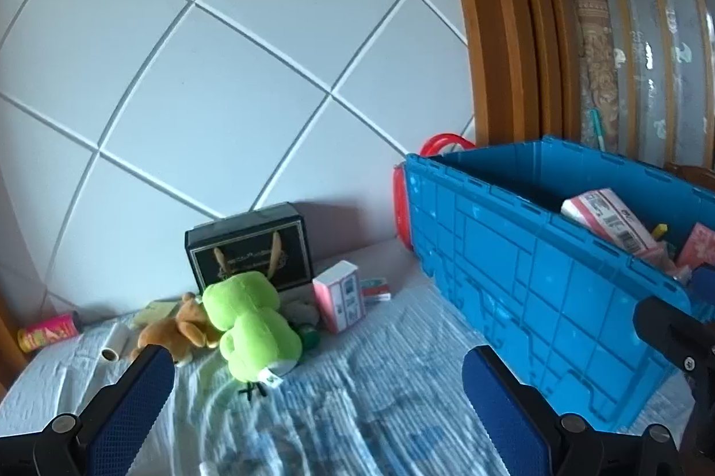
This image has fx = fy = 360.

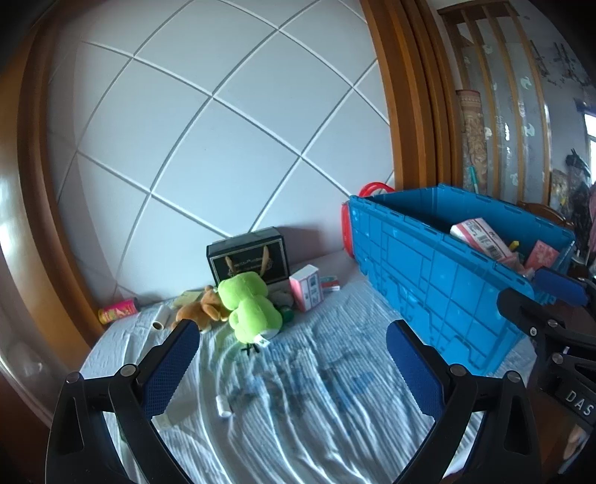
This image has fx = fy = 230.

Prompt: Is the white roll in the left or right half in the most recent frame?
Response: left

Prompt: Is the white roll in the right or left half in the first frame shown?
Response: left

